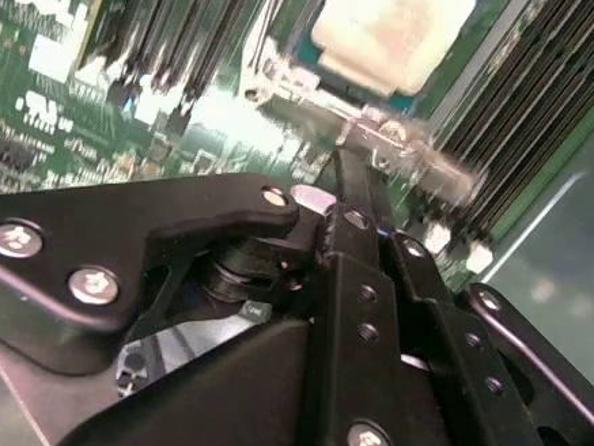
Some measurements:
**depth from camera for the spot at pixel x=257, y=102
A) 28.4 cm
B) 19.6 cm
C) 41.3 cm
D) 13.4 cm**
B) 19.6 cm

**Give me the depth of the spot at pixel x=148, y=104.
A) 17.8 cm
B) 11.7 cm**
A) 17.8 cm

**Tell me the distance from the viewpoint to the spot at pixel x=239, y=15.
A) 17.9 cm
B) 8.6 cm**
A) 17.9 cm

